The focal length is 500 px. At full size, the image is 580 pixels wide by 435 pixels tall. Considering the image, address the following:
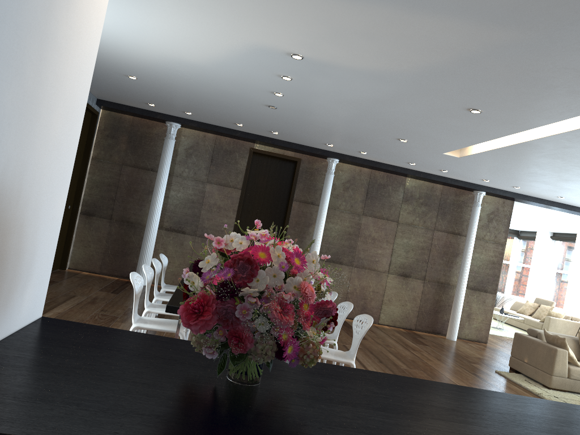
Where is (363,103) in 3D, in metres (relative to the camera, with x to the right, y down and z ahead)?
(0.82, -1.26, 5.59)

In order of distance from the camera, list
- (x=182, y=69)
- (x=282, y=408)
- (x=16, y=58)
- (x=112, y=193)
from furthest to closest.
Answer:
(x=112, y=193)
(x=182, y=69)
(x=282, y=408)
(x=16, y=58)

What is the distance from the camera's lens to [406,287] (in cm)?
975

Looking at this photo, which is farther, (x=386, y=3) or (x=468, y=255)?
(x=468, y=255)

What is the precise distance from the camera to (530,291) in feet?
52.3

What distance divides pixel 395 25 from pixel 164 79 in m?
3.64

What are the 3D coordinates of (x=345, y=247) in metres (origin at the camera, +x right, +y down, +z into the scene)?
(1.05, 0.58, 9.58)

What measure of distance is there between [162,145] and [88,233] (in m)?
2.05

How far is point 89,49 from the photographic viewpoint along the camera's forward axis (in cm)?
191

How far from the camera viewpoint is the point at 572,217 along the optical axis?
11.5 m

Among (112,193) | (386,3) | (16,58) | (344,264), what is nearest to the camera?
(16,58)

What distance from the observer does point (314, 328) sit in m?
1.61

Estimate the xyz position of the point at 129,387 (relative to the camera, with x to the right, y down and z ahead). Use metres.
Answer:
(-0.46, 0.49, 1.44)

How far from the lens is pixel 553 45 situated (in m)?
3.31

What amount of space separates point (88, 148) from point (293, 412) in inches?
324

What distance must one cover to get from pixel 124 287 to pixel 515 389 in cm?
598

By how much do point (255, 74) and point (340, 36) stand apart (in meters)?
1.63

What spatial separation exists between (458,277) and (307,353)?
871cm

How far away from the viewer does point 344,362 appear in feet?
14.4

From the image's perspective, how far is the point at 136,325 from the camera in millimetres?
4170

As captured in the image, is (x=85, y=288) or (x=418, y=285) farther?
(x=418, y=285)

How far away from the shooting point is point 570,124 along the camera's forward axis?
509 cm

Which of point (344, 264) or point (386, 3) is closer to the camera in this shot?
point (386, 3)
